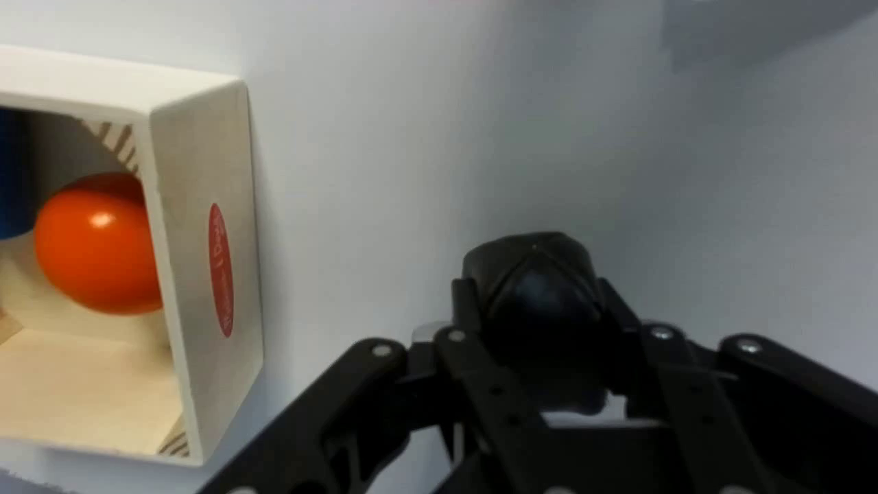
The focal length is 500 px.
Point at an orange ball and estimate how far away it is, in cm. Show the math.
Pixel: (96, 247)
Edges: (82, 177), (104, 313)
Apparent size = √((104 - 82)² + (313 - 177)²) = 138 px
Physical size ≈ 4.7 cm
Distance = focal length · physical size / apparent size = 500 · 4.7 / 138 = 17.0 cm
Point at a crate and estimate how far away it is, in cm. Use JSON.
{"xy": [202, 164], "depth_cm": 15.8}
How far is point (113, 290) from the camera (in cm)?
16.7
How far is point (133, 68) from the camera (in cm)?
17.5
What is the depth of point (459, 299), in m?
0.149
